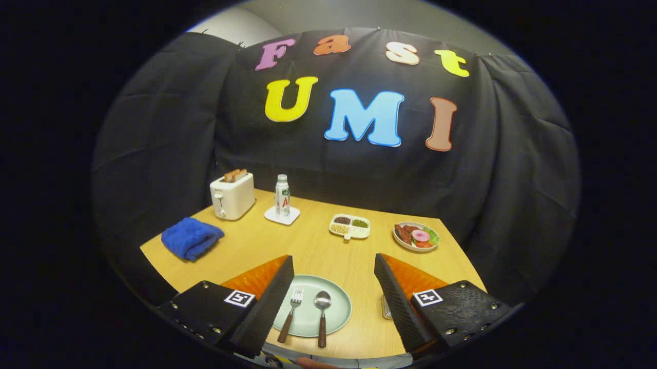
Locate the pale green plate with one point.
column 336, row 307
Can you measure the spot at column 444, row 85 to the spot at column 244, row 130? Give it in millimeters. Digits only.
1237
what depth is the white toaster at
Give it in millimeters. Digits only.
575
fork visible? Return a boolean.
True
